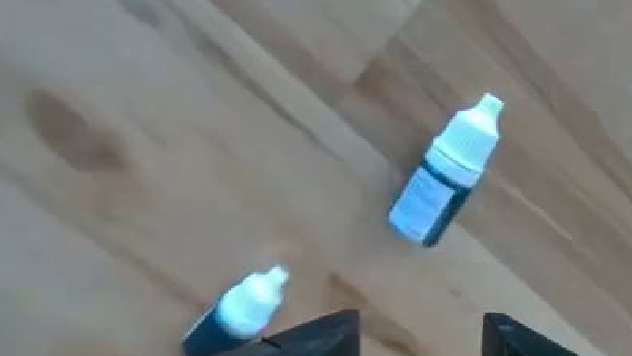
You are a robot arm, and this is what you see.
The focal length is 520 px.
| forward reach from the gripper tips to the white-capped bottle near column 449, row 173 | 5.0 centimeters. |
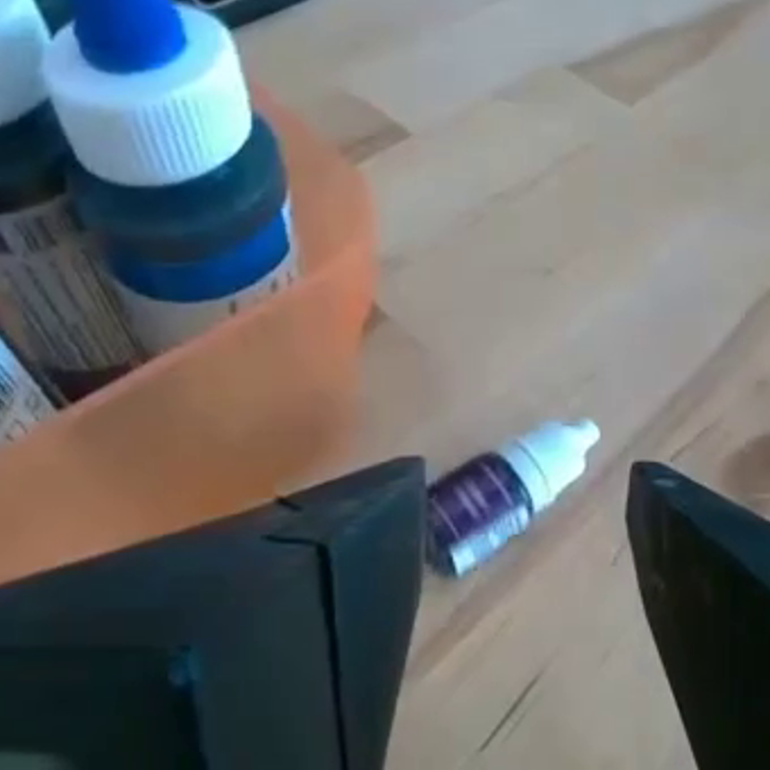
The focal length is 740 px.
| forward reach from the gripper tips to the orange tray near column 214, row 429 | 2.4 centimeters. |
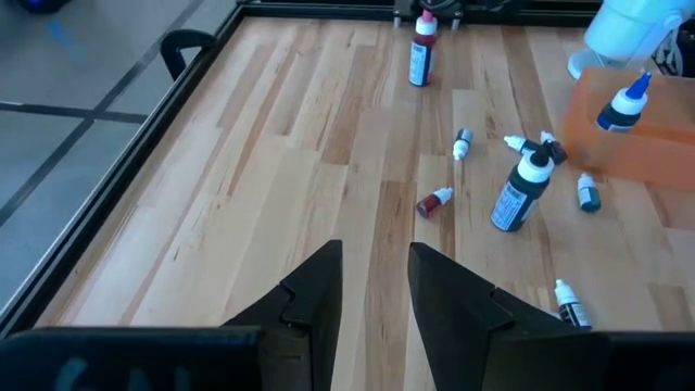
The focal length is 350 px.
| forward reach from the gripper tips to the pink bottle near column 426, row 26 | 42.2 centimeters. |
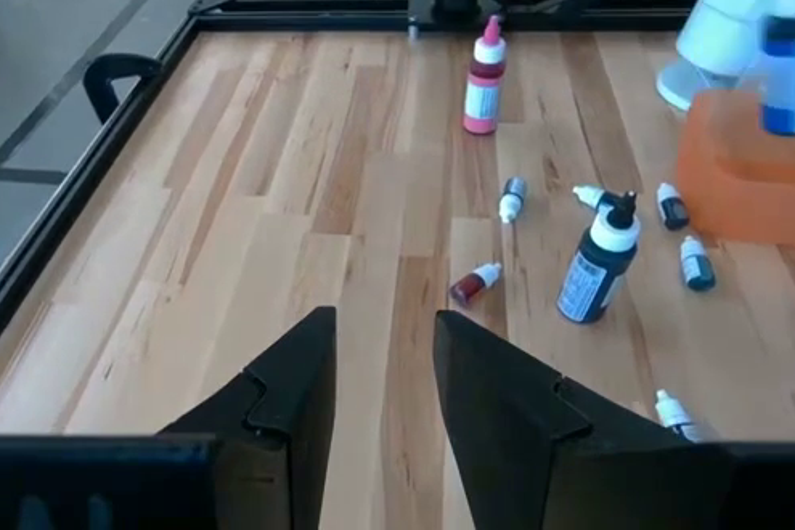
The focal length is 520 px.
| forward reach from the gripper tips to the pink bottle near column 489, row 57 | 41.5 centimeters. |
